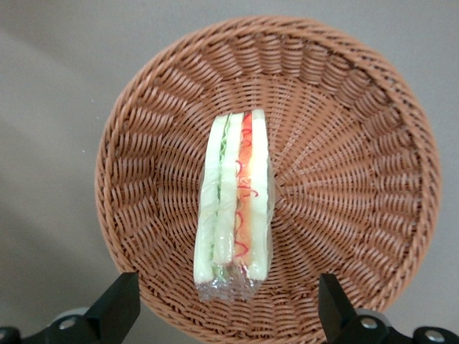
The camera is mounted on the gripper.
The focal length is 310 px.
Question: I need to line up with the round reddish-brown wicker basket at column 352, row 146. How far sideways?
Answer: 105 mm right

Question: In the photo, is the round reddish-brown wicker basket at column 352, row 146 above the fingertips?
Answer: yes

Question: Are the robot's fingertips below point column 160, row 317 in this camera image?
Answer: no

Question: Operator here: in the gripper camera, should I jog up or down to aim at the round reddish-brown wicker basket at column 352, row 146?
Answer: up

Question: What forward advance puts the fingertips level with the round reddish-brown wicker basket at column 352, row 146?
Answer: 134 mm

